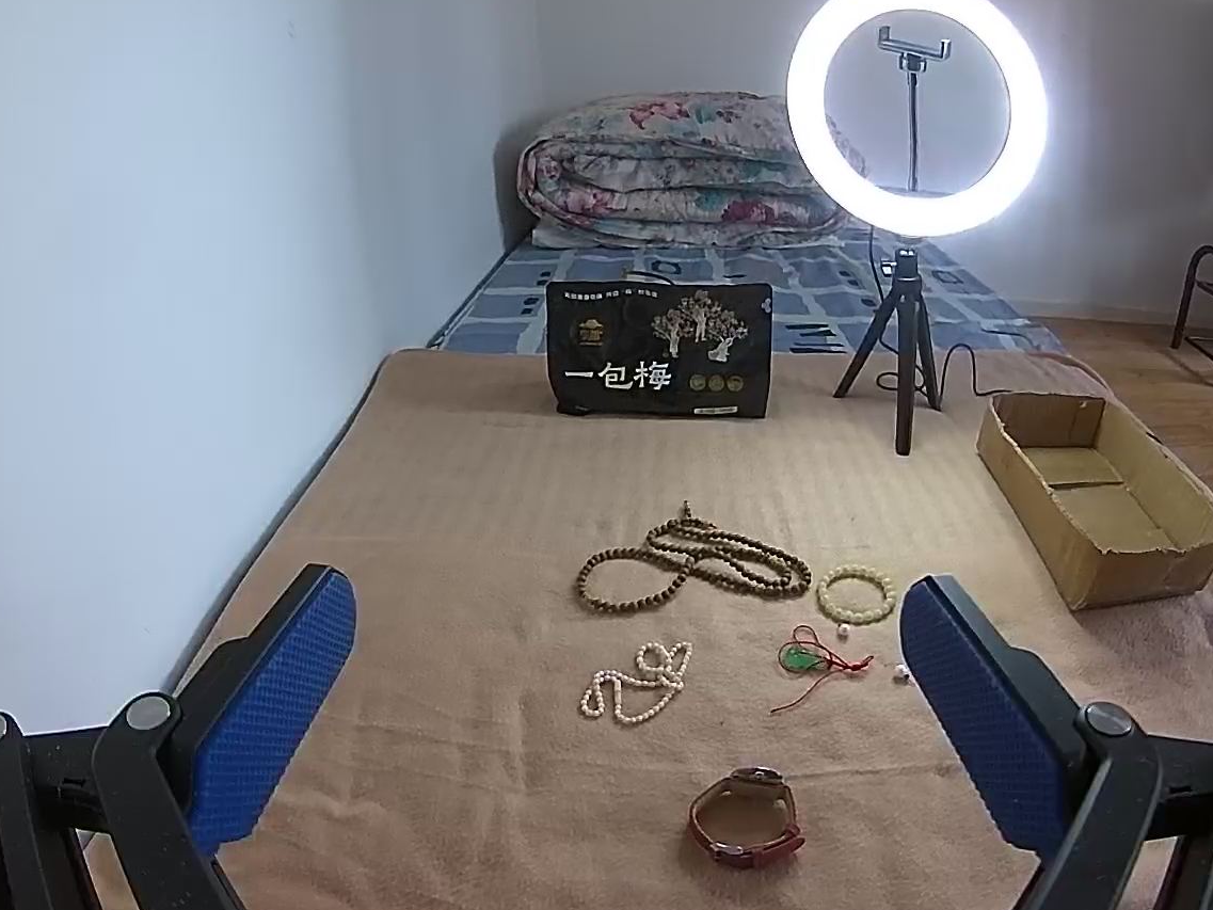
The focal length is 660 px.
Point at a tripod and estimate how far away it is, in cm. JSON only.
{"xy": [906, 303], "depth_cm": 63.3}
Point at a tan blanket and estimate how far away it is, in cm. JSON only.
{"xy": [461, 848], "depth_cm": 28.6}
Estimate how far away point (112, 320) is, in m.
0.340
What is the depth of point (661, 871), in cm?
27.6
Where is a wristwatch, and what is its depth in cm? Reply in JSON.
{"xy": [757, 785], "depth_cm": 30.8}
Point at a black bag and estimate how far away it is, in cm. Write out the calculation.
Location: (627, 347)
Edge pixels: (547, 346), (770, 350)
Span in pixels = √((770 − 547)² + (350 − 346)²) = 223 px
True span ≈ 23.6 cm
Depth = focal length × true span ÷ span in pixels = 660 × 23.6 ÷ 223 = 69.8 cm
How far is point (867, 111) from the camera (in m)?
1.681
